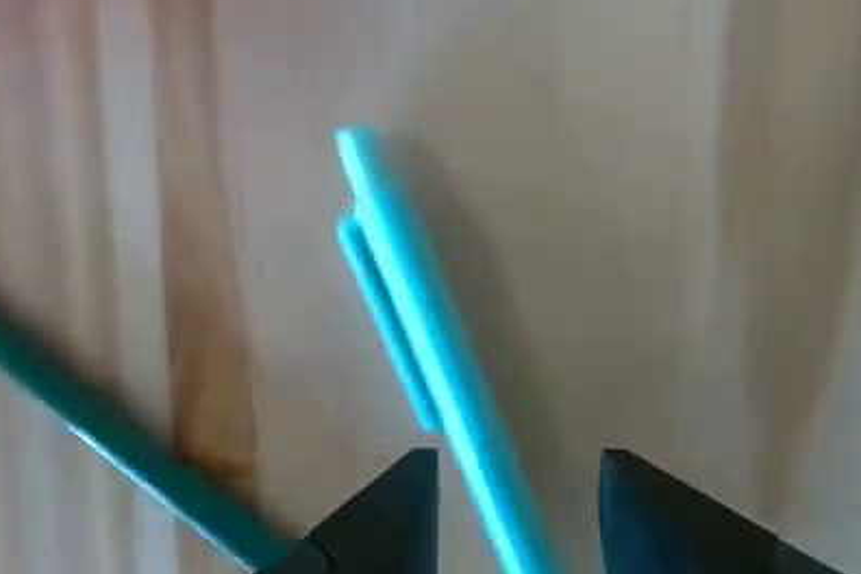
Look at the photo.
The teal pen at pixel (462, 435): left or right of the hand? Tell me briefly.
Left, judging by the image.
Give the along-axis distance from the fingertip plane to the teal pen at pixel (462, 435). Use mm. Tell me briefly.
Approximately 11 mm.
Vertical offset of the teal pen at pixel (462, 435) w.r.t. gripper axis, end-effector frame. Use mm. Tell me briefly.
Looks like 3 mm up.
